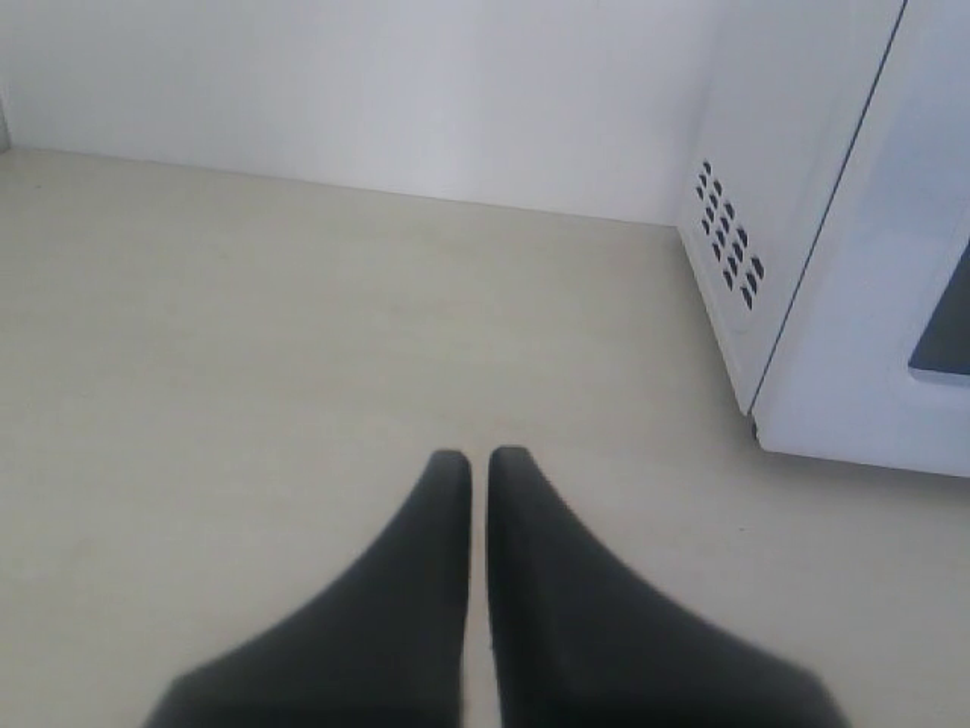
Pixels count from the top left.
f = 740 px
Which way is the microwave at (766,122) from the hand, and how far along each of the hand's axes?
17.2 cm right, 3.0 cm up and 37.6 cm forward
